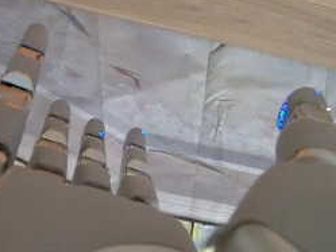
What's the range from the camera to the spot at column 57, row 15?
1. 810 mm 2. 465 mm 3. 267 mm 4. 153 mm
2. 465 mm
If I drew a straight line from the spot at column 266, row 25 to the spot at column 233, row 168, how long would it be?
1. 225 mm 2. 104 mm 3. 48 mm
1. 225 mm
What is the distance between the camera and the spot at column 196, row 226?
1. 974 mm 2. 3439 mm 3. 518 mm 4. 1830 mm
3. 518 mm
